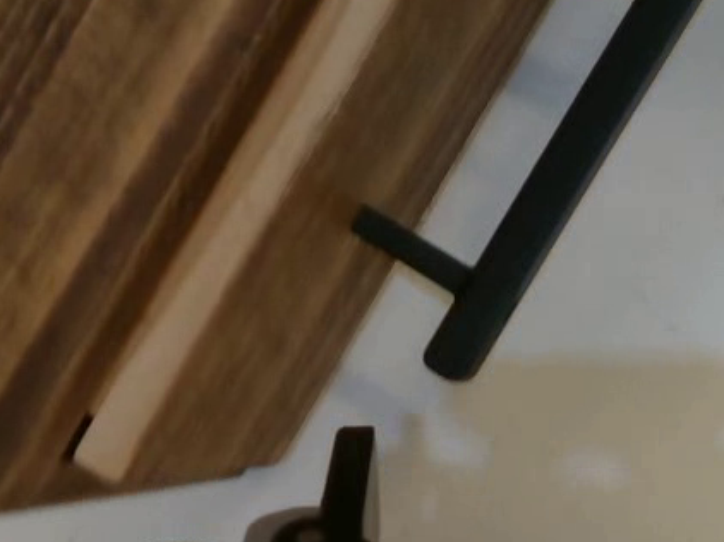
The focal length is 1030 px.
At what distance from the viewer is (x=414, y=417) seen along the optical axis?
375 millimetres

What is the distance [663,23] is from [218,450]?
18.6 cm

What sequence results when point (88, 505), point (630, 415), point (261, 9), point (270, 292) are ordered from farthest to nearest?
point (88, 505) > point (630, 415) > point (270, 292) > point (261, 9)

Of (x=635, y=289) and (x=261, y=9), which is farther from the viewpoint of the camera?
(x=635, y=289)

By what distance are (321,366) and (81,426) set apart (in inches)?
4.16

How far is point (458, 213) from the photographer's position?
14.92 inches

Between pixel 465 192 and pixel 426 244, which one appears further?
pixel 465 192

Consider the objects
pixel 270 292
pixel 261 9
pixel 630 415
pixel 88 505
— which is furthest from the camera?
pixel 88 505

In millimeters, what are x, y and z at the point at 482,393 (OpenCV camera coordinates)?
(43, 44, 367)

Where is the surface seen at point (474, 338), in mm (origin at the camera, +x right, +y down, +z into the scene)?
(33, 20, 302)

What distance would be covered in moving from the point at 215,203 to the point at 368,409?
13.2 cm

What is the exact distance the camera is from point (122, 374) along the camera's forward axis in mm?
282

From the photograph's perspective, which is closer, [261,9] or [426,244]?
[261,9]

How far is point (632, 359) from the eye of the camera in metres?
0.350

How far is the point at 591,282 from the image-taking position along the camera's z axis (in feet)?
1.175

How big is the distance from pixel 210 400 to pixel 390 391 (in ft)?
0.304

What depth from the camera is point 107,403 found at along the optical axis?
0.283m

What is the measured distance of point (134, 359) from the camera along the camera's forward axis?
0.282 meters

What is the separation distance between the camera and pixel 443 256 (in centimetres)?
30.9

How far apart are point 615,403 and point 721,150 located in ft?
0.307

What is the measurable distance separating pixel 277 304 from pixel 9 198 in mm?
79

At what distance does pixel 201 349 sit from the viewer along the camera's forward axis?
284mm

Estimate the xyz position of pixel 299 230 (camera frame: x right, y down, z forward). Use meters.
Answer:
(-0.018, -0.011, 0.294)
